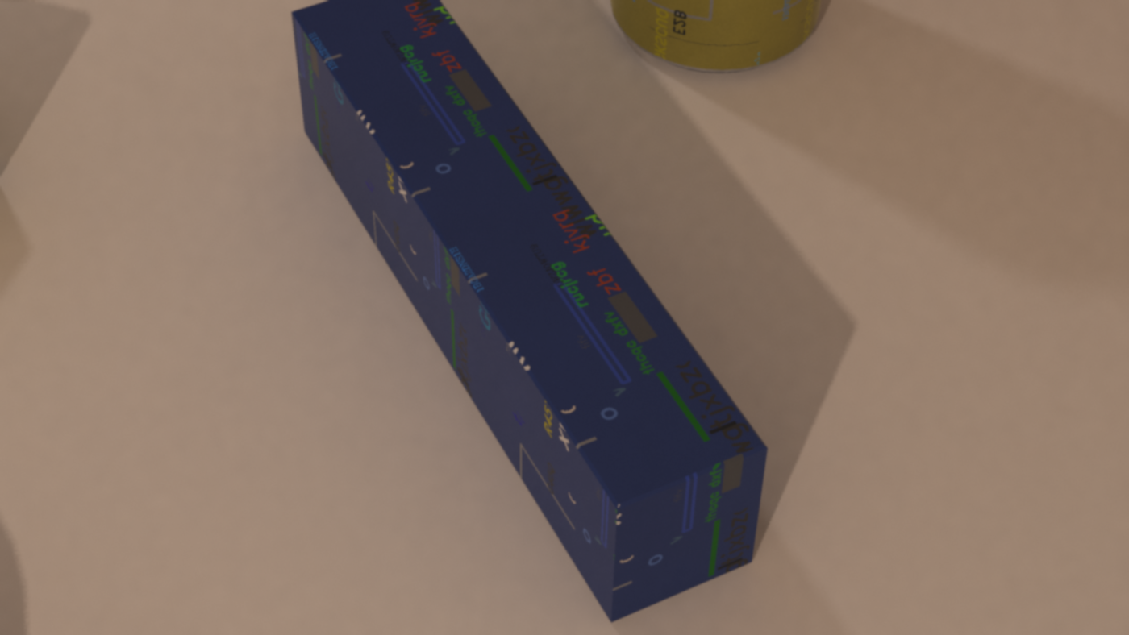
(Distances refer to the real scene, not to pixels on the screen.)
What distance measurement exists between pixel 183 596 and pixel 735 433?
14.2 centimetres

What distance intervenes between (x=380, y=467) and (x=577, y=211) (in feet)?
0.275

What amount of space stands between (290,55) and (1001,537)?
10.52 inches

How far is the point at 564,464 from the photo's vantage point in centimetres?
49.3

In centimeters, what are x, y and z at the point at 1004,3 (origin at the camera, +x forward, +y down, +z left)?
(66.2, -10.1, -14.1)

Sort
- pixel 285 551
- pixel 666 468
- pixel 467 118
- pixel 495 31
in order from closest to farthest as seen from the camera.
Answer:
pixel 666 468
pixel 285 551
pixel 467 118
pixel 495 31

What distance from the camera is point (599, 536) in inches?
19.16

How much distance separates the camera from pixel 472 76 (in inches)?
22.20

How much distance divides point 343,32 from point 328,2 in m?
0.014

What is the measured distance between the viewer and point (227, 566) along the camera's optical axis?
1.683 feet

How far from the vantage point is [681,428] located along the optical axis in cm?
48.3

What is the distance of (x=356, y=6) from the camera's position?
583 mm

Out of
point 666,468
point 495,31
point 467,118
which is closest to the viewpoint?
point 666,468

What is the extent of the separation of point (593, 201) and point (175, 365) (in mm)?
130

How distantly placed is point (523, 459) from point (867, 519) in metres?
0.089

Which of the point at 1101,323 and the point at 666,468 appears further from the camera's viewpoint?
the point at 1101,323

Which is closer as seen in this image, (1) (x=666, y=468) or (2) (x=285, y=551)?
(1) (x=666, y=468)

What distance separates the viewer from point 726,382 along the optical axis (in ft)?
1.820

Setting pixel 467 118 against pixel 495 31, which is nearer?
pixel 467 118

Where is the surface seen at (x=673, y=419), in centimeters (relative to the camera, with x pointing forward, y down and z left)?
(48.5, 2.4, -2.6)

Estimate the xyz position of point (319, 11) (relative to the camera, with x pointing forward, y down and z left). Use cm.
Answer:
(58.2, -8.6, 6.9)

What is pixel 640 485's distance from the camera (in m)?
0.472

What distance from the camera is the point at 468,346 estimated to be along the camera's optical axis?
21.02 inches
